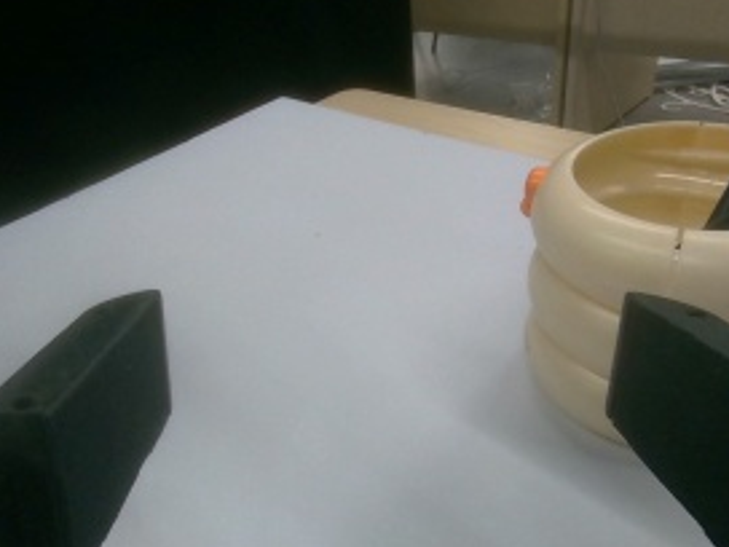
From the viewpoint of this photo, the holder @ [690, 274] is 7 inches away.
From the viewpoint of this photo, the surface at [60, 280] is 15 inches away.
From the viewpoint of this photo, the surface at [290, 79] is 57 inches away.
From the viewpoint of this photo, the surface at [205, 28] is 49 inches away.
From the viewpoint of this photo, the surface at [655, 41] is 57 inches away.
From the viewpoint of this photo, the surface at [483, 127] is 21 inches away.
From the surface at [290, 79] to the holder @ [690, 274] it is 55 inches.
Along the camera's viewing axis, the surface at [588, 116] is 68 inches out.
